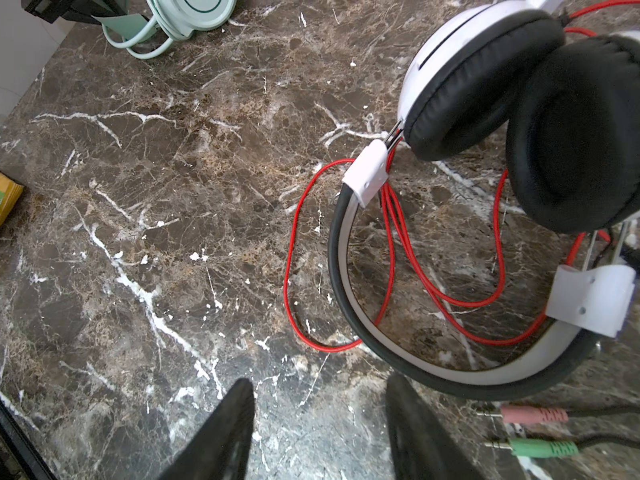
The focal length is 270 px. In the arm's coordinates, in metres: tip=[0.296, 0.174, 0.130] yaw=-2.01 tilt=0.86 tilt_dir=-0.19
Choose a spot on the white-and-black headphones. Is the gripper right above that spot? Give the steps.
White-and-black headphones: at (585, 129)
Going straight down, the gripper lands at: (360, 365)
Gap right in the image ≈ 0.131 m
Gap up in the image ≈ 0.110 m
Image right, in the arm's axes = (cos(yaw), sin(yaw)) = (cos(-2.01), sin(-2.01)) = (-0.425, -0.905)
Image up, in the arm's axes = (-sin(yaw), cos(yaw)) = (0.905, -0.425)
Move = gap right * image right + gap up * image up = 0.131 * (-0.425, -0.905) + 0.110 * (0.905, -0.425) = (0.044, -0.165) m
Target = tip + move = (0.296, 0.174) + (0.044, -0.165) = (0.340, 0.009) m
Length of the move = sqrt(0.044^2 + (-0.165)^2) = 0.171 m
Lined up (within 0.02 m)? 0.171 >= 0.02, so no
